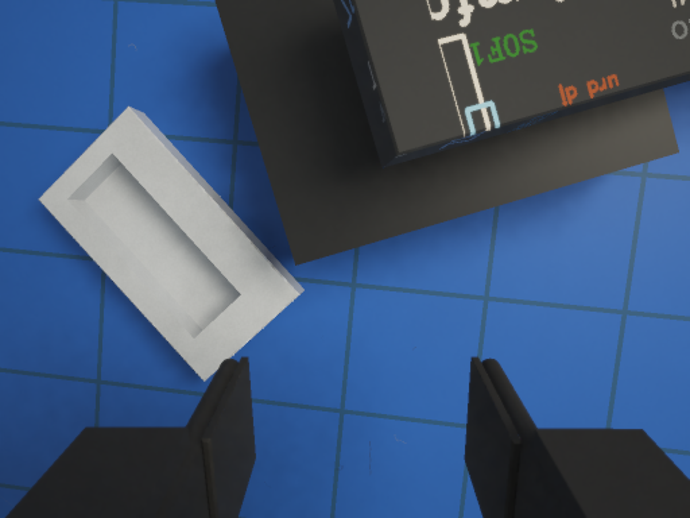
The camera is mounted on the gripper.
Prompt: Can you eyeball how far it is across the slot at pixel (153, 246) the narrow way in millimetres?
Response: 21 mm.

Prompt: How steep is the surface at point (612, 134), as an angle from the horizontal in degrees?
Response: 0 degrees.

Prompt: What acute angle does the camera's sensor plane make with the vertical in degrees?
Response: 83 degrees.

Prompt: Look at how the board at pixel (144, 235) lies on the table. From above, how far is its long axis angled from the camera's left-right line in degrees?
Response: 48 degrees.

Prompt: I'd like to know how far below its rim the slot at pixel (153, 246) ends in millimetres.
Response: 9 mm.

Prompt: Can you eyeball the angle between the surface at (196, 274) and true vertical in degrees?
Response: 90 degrees.

